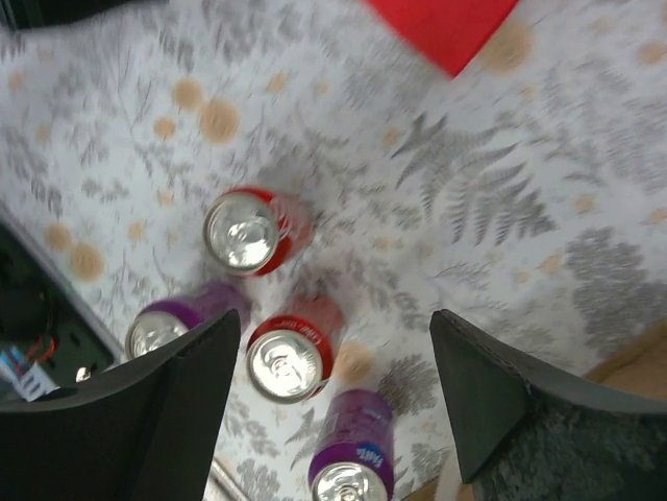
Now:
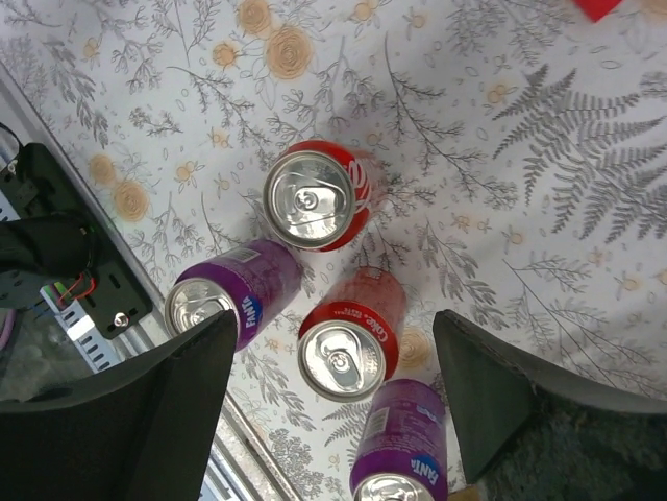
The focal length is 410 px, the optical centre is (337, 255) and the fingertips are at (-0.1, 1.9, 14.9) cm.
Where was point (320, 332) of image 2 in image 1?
[263, 344]
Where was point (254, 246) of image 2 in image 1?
[204, 286]
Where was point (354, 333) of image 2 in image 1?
[292, 340]
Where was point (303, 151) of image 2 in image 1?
[232, 194]
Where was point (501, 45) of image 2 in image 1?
[387, 101]
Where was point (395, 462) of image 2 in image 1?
[343, 453]
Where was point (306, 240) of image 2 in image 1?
[243, 267]
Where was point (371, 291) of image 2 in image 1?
[306, 308]
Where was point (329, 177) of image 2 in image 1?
[256, 213]
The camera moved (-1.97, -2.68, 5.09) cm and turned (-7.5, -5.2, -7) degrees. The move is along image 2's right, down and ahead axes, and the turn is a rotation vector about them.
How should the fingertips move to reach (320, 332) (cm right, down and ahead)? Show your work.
Match in image 1: (263, 344)
Lens distortion: small
Without the rotation = (263, 344) rotated by (7.5, 5.2, 7) degrees = (295, 281)
Parallax in y = 281 − 332 = -51 px
Pixels from centre = 281 − 255 = 26 px
Depth = (focal length × move down − pixels from centre × move ahead) ÷ parallax = (410 × (-2.68) − 26 × 5.09) ÷ (-51) = (-1098.8 − 132.34) ÷ (-51) = -1231.14 ÷ (-51) = 24.1 cm
Right of the camera = (x − centre x) × depth ÷ focal length = (320 − 337) × 24.1 ÷ 410 = -1.0 cm
Down from the camera = (y − centre y) × depth ÷ focal length = (332 − 255) × 24.1 ÷ 410 = 4.5 cm
From the fingertips = (right, down, depth) − fingertips = (-1.0, 4.5, 24.1) − (-0.1, 1.9, 14.9) = (-0.9, 2.6, 9.2) cm
If I closed now, would that point be between the fingertips? no
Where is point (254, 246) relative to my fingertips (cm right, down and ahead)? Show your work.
Match in image 1: (204, 286)
Lens distortion: small
Without the rotation = (204, 286) rotated by (7.5, 5.2, 7) degrees = (244, 218)
Parallax in y = 218 − 246 = -28 px
Pixels from centre = 218 − 255 = -37 px
Depth = (focal length × move down − pixels from centre × move ahead) ÷ parallax = (410 × (-2.68) − (-37) × 5.09) ÷ (-28) = (-1098.8 − (-188.33)) ÷ (-28) = -910.47 ÷ (-28) = 32.5 cm
Right of the camera = (x − centre x) × depth ÷ focal length = (254 − 337) × 32.5 ÷ 410 = -6.6 cm
Down from the camera = (y − centre y) × depth ÷ focal length = (246 − 255) × 32.5 ÷ 410 = -0.7 cm
From the fingertips = (right, down, depth) − fingertips = (-6.6, -0.7, 32.5) − (-0.1, 1.9, 14.9) = (-6.5, -2.6, 17.6) cm
If I closed now, would that point be between the fingertips? no
